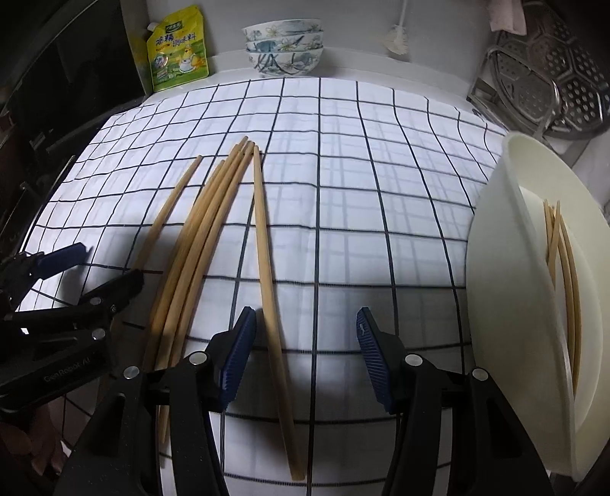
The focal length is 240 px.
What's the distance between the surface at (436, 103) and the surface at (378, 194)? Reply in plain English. The surface at (436, 103) and the surface at (378, 194) sit about 20.4 cm from each other.
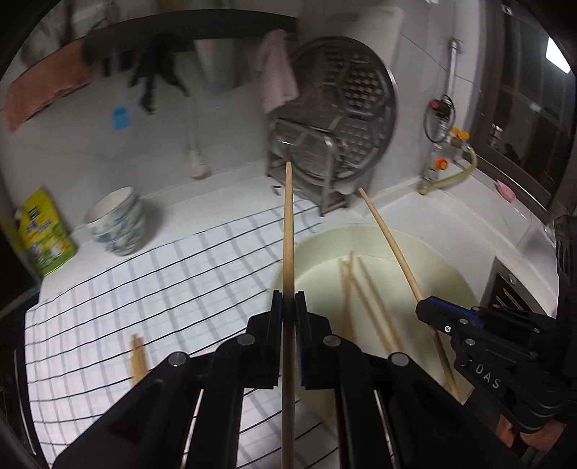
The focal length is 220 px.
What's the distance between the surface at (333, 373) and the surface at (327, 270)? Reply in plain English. The surface at (333, 373) and the surface at (327, 270) sit about 26.0 cm from each other.
